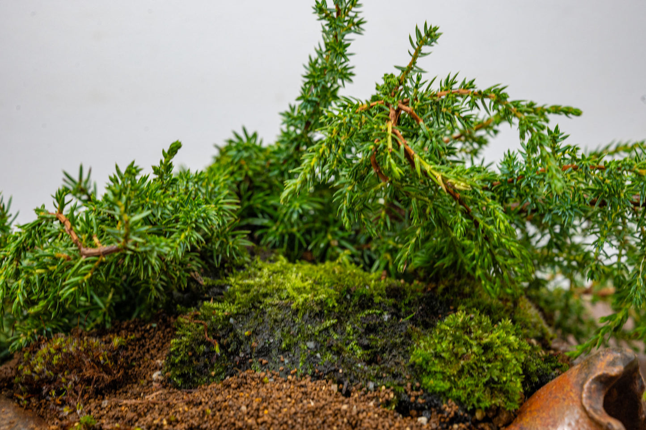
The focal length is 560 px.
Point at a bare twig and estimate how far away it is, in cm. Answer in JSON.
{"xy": [78, 241], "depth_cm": 15.9}
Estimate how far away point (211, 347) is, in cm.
18.5
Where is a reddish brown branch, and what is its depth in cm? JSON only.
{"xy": [542, 170], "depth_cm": 18.4}
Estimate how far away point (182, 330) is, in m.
0.189
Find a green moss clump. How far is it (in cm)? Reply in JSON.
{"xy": [355, 334], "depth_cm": 18.3}
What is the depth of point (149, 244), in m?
0.155
